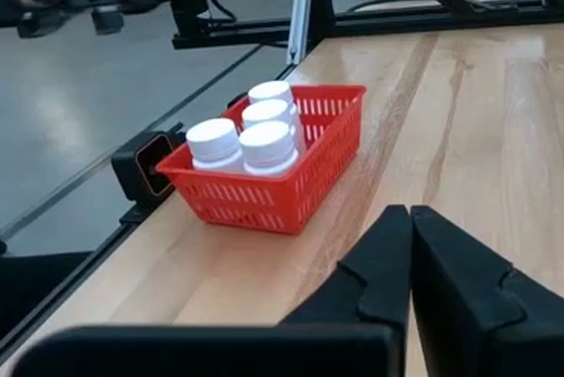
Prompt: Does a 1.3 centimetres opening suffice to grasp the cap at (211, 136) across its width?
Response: no

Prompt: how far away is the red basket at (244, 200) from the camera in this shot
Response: 34.7 centimetres

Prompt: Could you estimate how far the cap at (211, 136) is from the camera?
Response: 34.8 centimetres

